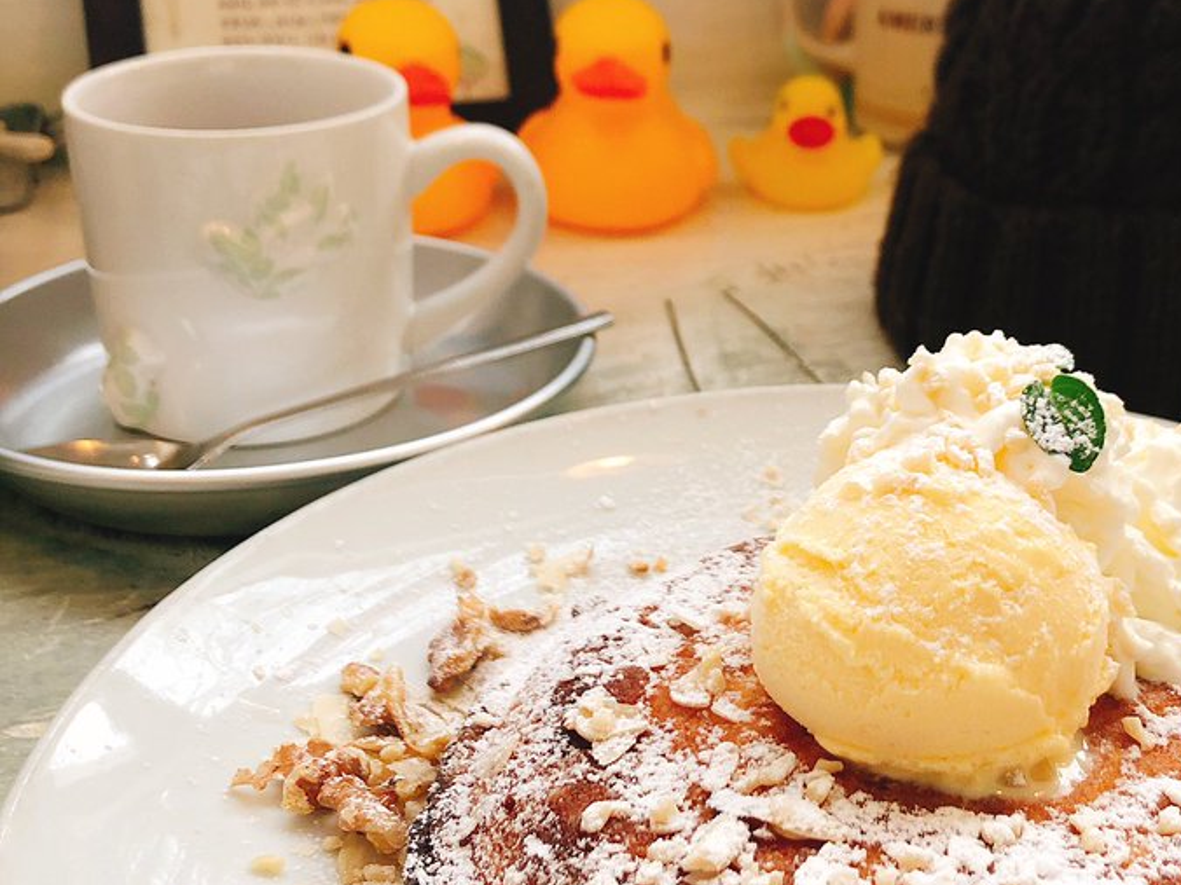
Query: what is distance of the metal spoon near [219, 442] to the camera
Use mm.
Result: 653 millimeters
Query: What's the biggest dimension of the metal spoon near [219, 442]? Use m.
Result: 0.155 meters
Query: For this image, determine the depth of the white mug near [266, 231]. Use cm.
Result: 65.5 centimeters
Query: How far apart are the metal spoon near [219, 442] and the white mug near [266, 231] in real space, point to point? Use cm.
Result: 5.5 centimeters
